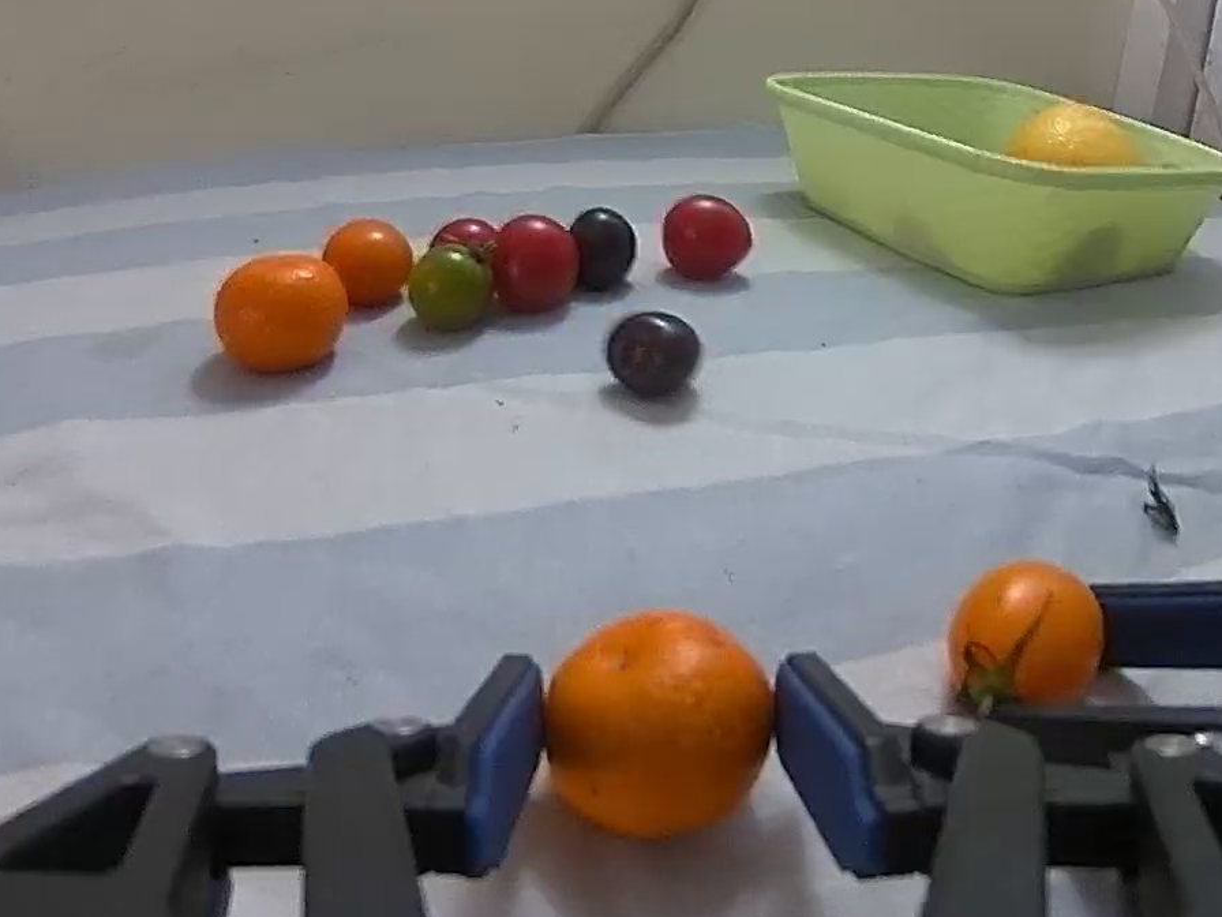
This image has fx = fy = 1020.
Input: Taking image rows numbered from the bottom, is the row of the green fruit at (448, 289) minus the row of the small orange at (1024, 635) negative or positive?
Output: positive
Input: If each object's y is its pixel distance from the top edge of the image, which is farther from zero, the small orange at (1024, 635) or the green fruit at (448, 289)?
Output: the small orange
Input: If they were exactly equal in size, which would fill less of the frame: the orange fruit at (660, 708) or the green fruit at (448, 289)?
Output: the green fruit
Input: Suppose a tracker confused the two and placed the small orange at (1024, 635) at the green fruit at (448, 289)'s location. In the image, is its error toward the left or right?
Output: left
Input: Which direction word would mislead someone about where the small orange at (1024, 635) is relative to the orange fruit at (660, 708), left or right?
Output: left
Input: To reach the green fruit at (448, 289) starting at the orange fruit at (660, 708), which would be the wrong way to move in the image, left or right?
Output: right
